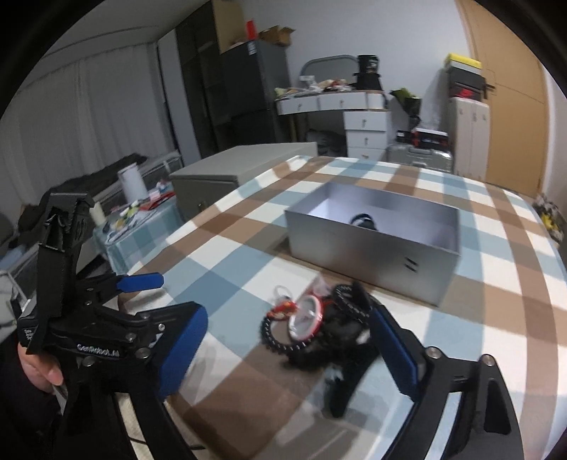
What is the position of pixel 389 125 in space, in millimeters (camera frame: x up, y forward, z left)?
(971, 1442, -808)

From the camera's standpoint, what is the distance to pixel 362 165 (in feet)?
1.81

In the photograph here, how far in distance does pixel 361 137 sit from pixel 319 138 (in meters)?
0.50

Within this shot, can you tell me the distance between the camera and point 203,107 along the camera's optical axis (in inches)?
83.54

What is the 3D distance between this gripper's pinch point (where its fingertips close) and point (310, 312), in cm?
4.4

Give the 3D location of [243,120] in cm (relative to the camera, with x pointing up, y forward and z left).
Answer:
(128.2, 193.9, 47.3)

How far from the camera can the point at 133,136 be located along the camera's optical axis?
92.12 inches

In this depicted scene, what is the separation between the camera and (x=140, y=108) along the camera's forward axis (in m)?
2.23

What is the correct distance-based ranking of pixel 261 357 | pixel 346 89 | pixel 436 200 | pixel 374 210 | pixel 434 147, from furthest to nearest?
pixel 346 89
pixel 434 147
pixel 436 200
pixel 374 210
pixel 261 357

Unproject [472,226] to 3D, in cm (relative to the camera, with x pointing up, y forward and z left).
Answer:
(3.0, 26.0, -29.2)

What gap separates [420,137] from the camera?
3.581 feet

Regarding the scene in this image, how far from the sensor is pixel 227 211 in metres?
0.42

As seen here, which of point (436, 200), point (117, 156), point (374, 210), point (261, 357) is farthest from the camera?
point (117, 156)

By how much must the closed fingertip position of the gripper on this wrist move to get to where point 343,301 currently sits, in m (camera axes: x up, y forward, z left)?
(-0.006, 0.028, -0.039)

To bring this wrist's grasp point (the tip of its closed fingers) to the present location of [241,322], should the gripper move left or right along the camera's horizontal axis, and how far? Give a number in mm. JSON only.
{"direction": "left", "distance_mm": 48}

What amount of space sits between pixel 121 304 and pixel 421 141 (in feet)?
5.18

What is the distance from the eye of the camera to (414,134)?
3.670ft

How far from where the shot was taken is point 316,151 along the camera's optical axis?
689 mm

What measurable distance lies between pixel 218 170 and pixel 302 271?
1.403ft

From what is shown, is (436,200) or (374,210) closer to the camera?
(374,210)

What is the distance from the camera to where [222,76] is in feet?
5.75

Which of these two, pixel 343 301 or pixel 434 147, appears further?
pixel 434 147

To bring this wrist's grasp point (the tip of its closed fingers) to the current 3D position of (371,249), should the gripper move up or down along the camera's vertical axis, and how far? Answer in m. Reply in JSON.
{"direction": "up", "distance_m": 0.033}

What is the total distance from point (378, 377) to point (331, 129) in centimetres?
227.1

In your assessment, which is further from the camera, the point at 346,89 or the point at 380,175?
the point at 346,89

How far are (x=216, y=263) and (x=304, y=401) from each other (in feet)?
0.68

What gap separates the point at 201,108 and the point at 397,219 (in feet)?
9.21
